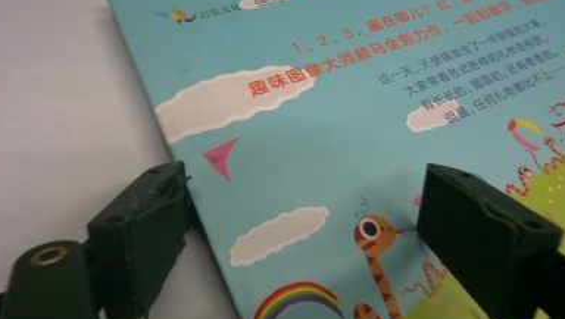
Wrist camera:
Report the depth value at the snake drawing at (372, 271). The estimated depth of the snake drawing at (372, 271) from the camera is 3.4 in.
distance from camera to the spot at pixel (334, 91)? Measured from the camera, the spot at pixel (334, 91) is 4.8 in away.
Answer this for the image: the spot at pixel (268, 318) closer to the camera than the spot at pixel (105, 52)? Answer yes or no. Yes.
